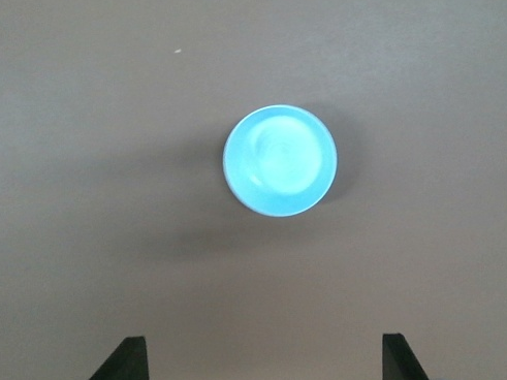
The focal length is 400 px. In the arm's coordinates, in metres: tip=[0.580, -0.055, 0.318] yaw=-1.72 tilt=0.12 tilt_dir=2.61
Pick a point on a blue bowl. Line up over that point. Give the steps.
Blue bowl: pixel (281, 160)
Where the gripper would land: (292, 185)
Gap right in the picture ≈ -0.012 m
Gap up in the picture ≈ 0.030 m
Picture right, in the arm's axes = (cos(yaw), sin(yaw)) = (cos(-1.72), sin(-1.72)) = (-0.149, -0.989)
Picture up, in the arm's axes = (-sin(yaw), cos(yaw)) = (0.989, -0.149)
Move = gap right × picture right + gap up × picture up = -0.012 × (-0.149, -0.989) + 0.030 × (0.989, -0.149) = (0.031, 0.007) m
New position = tip + move = (0.580, -0.055) + (0.031, 0.007) = (0.611, -0.048) m
Distance to move = √(0.031² + 0.007²) = 0.032 m
Lined up to begin with (within 0.02 m)? 0.032 ≥ 0.02, so no
